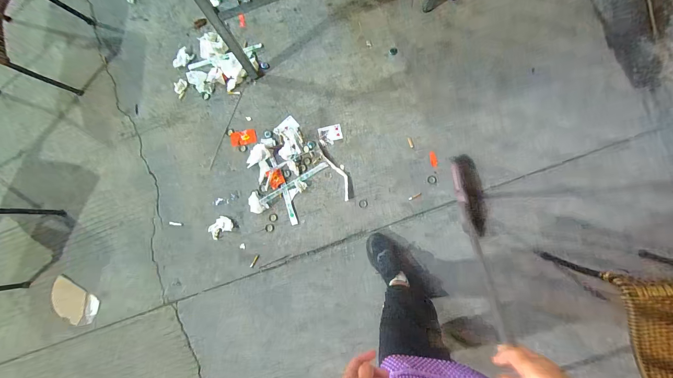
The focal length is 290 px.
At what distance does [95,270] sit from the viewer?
1105 mm

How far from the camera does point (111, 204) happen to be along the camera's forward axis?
113.4 cm

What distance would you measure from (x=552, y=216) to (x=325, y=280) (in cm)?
83.9

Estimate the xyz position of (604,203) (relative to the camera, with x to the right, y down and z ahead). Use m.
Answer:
(0.975, 0.052, 1.066)

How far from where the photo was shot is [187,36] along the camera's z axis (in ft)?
3.962

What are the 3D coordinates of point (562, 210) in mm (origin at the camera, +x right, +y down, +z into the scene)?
(808, 78, 1048)

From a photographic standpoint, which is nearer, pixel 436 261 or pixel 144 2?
pixel 436 261

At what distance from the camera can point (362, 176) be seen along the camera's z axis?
1097 mm

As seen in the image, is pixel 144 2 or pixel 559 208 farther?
pixel 144 2

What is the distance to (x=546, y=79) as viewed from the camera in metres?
1.092

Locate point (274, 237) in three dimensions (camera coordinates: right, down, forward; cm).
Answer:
(-23.4, 18.3, 109.6)

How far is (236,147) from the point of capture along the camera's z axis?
1127mm

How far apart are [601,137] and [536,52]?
390 mm

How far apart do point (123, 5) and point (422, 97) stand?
4.274 feet

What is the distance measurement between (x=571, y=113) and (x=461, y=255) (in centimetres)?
66.1

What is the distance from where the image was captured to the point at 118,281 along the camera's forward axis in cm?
112.6

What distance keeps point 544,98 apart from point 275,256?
1.150 meters

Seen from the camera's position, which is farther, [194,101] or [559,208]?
[194,101]

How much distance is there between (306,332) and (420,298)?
42.4 cm

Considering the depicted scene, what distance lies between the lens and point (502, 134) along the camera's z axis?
107.6 centimetres

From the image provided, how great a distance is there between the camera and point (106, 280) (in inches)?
44.16
